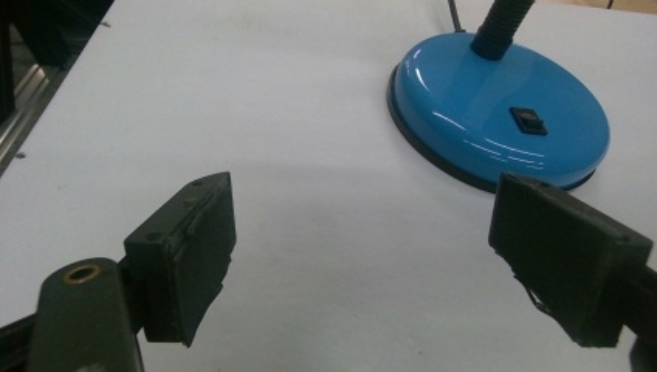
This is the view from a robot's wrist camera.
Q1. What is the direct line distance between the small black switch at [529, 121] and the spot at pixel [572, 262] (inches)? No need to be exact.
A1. 5 in

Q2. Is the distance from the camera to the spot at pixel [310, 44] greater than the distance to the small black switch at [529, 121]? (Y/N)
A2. Y

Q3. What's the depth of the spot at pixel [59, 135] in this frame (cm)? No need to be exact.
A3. The camera is 17 cm from the spot at pixel [59, 135].

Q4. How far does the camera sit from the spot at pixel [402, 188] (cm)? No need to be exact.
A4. The camera is 18 cm from the spot at pixel [402, 188].

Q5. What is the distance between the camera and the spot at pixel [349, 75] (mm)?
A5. The camera is 240 mm from the spot at pixel [349, 75].

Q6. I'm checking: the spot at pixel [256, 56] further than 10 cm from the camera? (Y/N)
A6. Y

